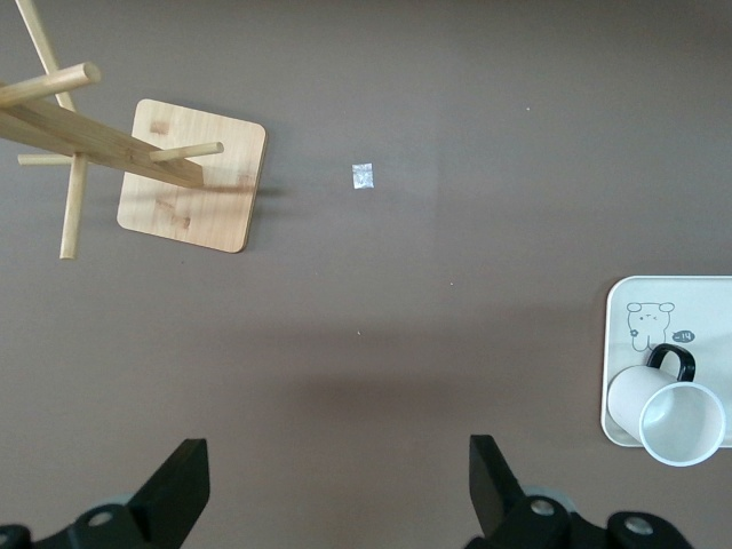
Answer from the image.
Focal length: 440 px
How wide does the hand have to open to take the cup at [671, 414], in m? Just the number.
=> 0.090
